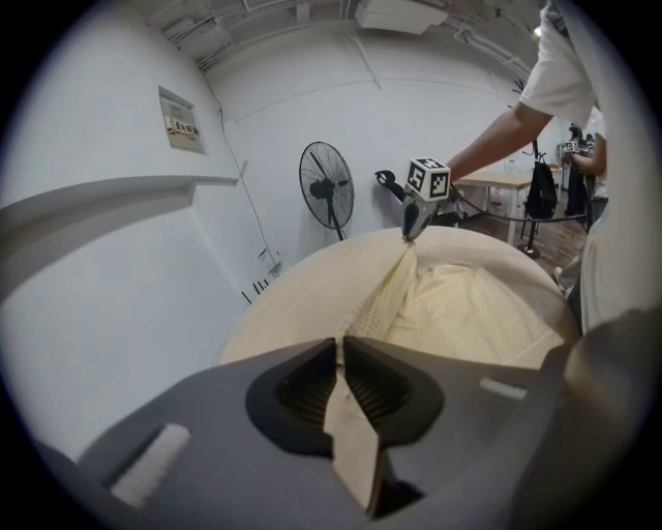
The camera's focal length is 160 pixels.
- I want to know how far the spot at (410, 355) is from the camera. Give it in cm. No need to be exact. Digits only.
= 7
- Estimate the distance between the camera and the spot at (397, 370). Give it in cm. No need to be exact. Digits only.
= 6
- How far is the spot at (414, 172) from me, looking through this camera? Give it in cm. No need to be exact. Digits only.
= 28
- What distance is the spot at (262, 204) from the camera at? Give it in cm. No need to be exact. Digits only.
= 154
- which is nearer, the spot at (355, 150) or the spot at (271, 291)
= spot at (271, 291)
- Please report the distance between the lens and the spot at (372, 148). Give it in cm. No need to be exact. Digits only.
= 145
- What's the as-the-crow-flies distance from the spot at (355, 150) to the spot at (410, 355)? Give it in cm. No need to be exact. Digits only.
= 187
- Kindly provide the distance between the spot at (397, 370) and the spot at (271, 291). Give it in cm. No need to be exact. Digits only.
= 64
